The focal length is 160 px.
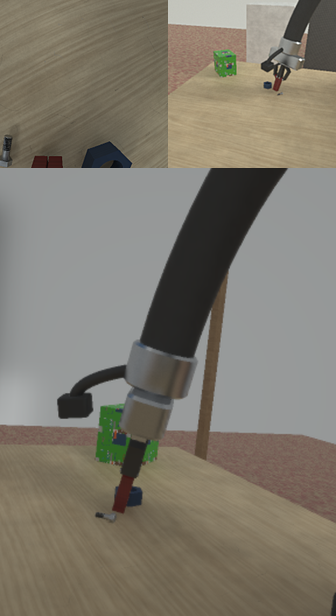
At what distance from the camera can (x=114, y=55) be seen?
11.6cm

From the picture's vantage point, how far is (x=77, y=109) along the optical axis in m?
0.11

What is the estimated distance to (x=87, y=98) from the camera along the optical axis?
0.366ft

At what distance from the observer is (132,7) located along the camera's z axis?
0.12 metres

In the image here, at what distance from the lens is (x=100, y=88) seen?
114mm

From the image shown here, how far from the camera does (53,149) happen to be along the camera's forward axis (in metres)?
0.11

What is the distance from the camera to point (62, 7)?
0.345ft
